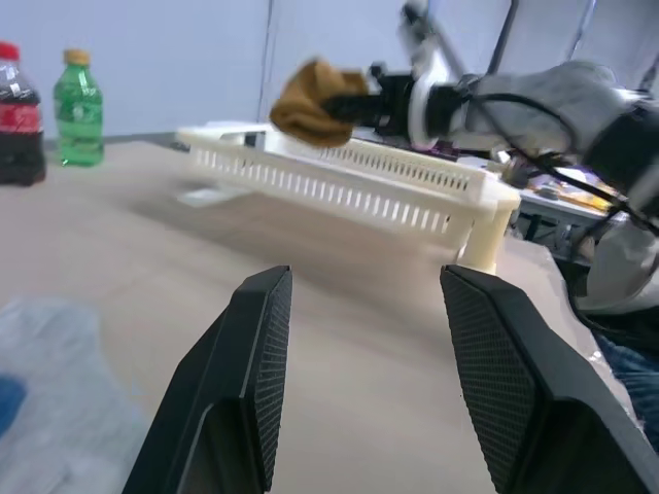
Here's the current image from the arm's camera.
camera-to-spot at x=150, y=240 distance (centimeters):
40.5
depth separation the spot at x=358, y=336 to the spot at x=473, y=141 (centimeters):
5.2
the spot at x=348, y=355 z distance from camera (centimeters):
28.5
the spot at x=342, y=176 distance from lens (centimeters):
36.3
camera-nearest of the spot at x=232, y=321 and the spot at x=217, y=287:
spot at x=232, y=321
